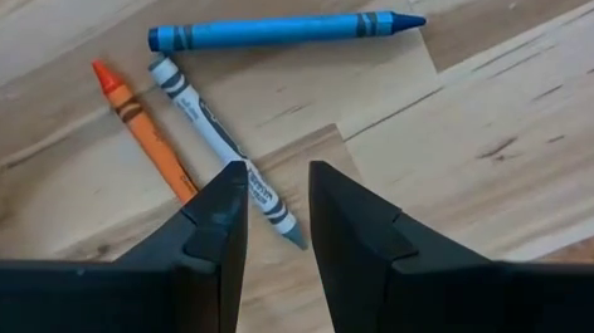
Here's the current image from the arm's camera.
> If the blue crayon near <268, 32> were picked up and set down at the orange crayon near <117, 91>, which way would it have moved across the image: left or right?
left
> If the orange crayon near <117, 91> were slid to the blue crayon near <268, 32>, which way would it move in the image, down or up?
up
